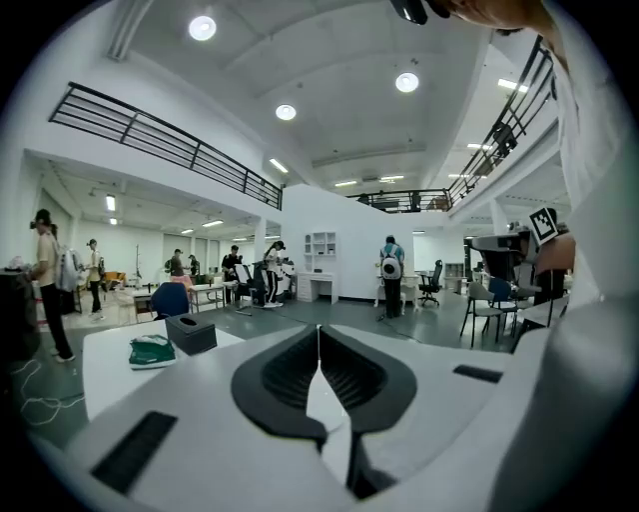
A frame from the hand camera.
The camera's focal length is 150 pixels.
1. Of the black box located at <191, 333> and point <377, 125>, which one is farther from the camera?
point <377, 125>
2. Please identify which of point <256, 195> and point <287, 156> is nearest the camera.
point <256, 195>
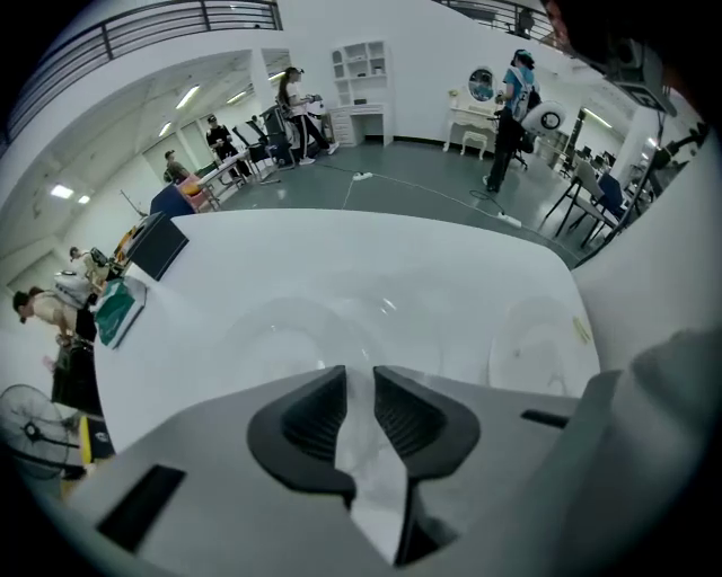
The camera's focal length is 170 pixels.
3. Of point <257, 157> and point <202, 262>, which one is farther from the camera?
point <257, 157>
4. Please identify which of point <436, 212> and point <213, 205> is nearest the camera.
point <436, 212>
